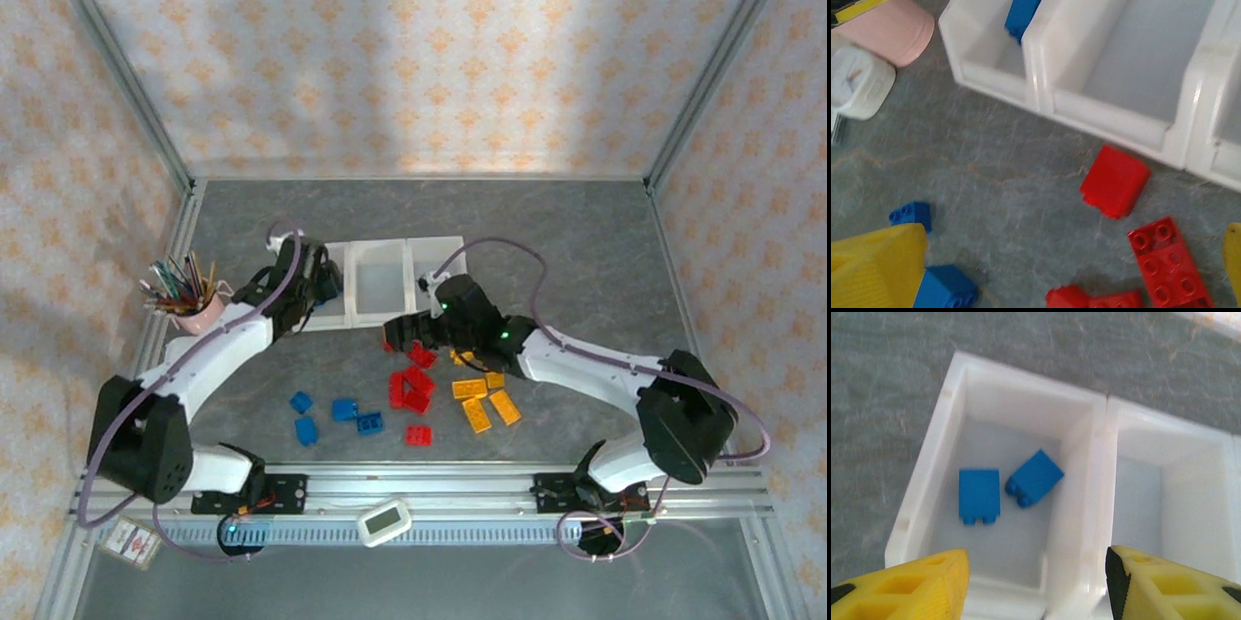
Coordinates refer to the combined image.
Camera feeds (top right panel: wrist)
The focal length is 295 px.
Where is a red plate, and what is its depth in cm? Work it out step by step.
Pixel: (1169, 261)
Edges: (1144, 282), (1193, 262)
Size in pixels = √((1193 − 1144)² + (282 − 262)²) = 53 px
Real size ≈ 3.3 cm
Distance from the camera = focal length × real size ÷ size in pixels = 295 × 3.3 ÷ 53 = 18.4 cm
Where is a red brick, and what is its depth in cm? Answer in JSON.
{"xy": [1114, 180], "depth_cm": 19.9}
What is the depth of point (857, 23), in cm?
34.7
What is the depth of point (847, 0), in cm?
12.4
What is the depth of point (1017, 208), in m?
0.260
